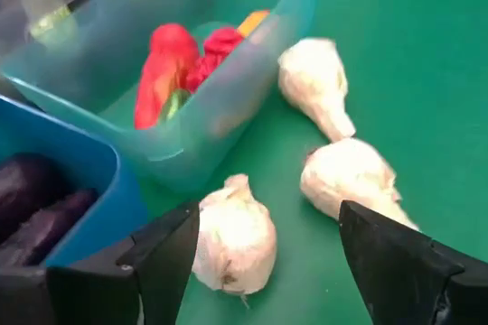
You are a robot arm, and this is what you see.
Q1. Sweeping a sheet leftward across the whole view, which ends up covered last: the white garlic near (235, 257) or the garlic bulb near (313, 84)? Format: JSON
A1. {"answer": "the white garlic"}

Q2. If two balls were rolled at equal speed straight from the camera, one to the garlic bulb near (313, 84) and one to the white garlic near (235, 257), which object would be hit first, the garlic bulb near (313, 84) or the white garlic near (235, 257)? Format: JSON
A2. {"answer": "the white garlic"}

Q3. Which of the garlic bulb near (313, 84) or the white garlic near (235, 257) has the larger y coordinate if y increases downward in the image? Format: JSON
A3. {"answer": "the white garlic"}

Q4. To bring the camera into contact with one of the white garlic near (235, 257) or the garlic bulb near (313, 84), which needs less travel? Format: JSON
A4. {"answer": "the white garlic"}

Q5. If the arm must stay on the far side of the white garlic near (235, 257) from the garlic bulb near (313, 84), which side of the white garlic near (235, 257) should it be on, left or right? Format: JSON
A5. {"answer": "left"}

